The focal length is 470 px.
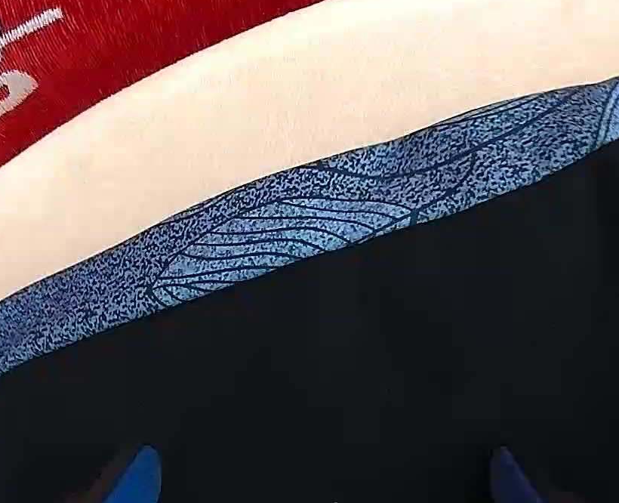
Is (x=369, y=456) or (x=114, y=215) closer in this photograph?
(x=369, y=456)

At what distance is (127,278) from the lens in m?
0.145

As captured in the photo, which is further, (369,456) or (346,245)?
(346,245)

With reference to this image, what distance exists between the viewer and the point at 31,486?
0.126m

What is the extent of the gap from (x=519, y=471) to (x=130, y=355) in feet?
0.385

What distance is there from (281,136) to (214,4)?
3.24 inches

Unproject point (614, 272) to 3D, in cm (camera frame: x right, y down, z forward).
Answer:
(9.2, 0.3, 12.0)

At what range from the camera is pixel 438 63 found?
194 millimetres

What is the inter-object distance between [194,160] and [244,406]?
11.4 cm

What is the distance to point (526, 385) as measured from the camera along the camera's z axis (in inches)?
4.37

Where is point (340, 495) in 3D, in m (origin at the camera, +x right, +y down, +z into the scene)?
(0.008, 0.062, 0.108)

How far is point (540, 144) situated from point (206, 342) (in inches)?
4.92

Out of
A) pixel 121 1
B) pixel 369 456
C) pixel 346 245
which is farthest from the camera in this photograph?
pixel 121 1

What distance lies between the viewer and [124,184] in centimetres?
20.0

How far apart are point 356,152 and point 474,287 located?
2.22 inches

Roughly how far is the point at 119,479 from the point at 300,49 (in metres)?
0.193

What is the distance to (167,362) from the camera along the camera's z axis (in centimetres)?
13.5

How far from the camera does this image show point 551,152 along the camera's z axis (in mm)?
139

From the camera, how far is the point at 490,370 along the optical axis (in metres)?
0.115

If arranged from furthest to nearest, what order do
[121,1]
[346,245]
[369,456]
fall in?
1. [121,1]
2. [346,245]
3. [369,456]

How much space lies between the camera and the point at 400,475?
0.351 ft

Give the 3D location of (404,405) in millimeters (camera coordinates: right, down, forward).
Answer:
(25, 40, 116)
